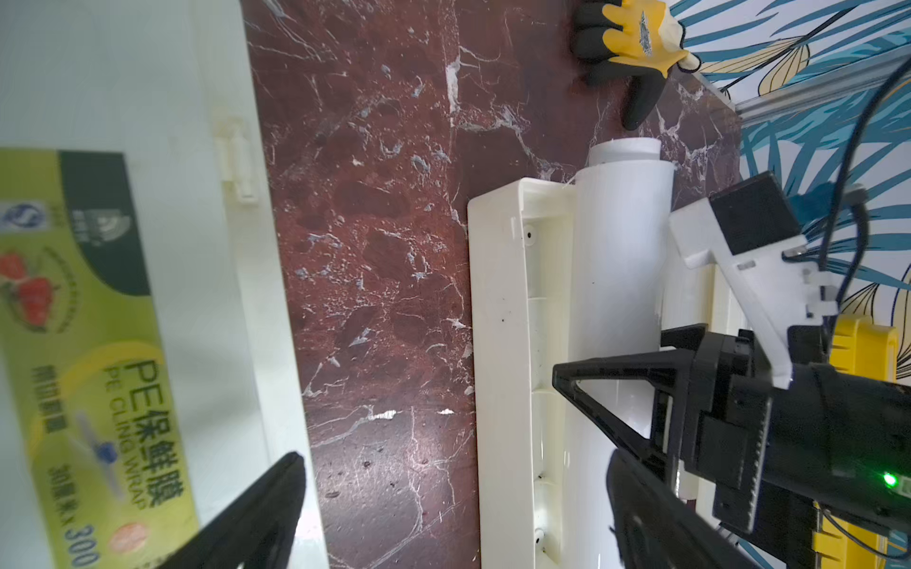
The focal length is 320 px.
Laterally, the label at (x=87, y=370) lies away from the gripper tips by 10.2 cm left.
Relative to the gripper's fingertips, the milky plastic wrap roll at (x=624, y=184) is positioned 9.8 cm right, 5.3 cm up and 12.4 cm forward.
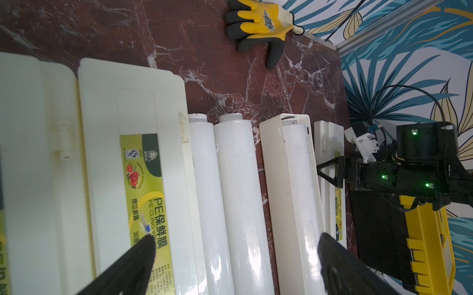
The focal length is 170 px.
Laterally, the label at (x=140, y=151) lies away from the gripper tips by 8.6 cm left.
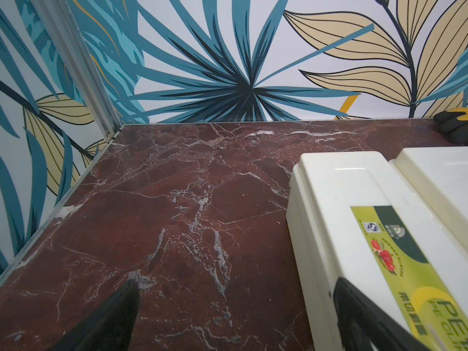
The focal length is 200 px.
Laterally, the label at (x=439, y=324) lies away from the gripper tips by 9.7 cm right.
